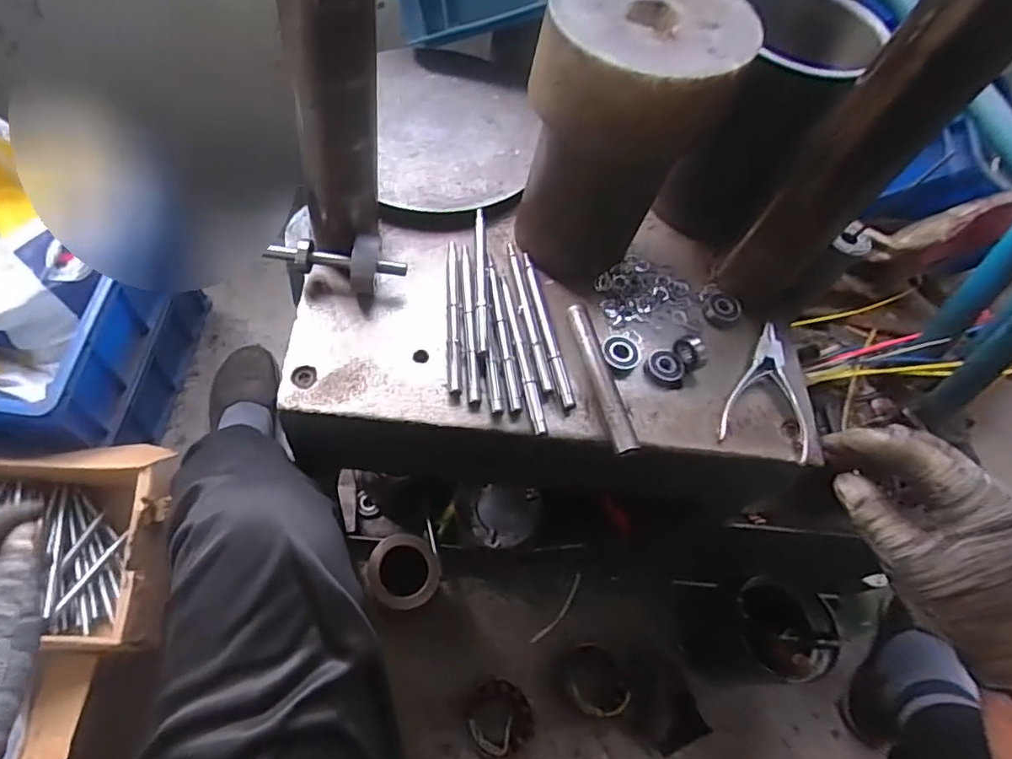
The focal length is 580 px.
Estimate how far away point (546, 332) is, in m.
0.521
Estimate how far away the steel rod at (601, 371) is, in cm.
49.5
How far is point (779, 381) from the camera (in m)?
0.498
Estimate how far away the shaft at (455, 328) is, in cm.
52.9
